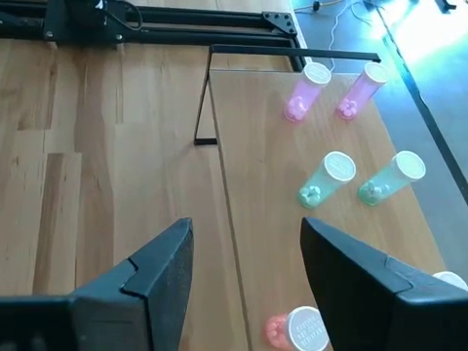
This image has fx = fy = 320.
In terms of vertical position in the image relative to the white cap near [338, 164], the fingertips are further down.
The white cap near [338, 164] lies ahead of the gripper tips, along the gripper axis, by 5.4 inches.
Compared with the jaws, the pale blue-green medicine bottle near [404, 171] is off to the right.
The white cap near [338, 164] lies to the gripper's right.
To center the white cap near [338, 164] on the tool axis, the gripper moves 3.1 inches right and 0.9 inches down.
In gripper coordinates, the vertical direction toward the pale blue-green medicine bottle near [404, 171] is down.
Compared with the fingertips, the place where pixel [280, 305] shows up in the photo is lower.
